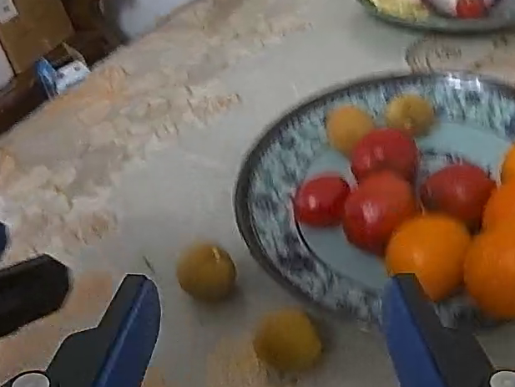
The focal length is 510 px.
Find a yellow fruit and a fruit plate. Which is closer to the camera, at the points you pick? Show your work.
Yellow fruit: at (204, 272), depth ≈ 20.0 cm
Fruit plate: at (482, 114), depth ≈ 26.7 cm
Compare the depths: 20.0 < 26.7
Closer to the camera: yellow fruit
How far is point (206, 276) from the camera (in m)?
0.199
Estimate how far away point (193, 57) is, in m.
0.407
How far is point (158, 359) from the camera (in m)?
0.190
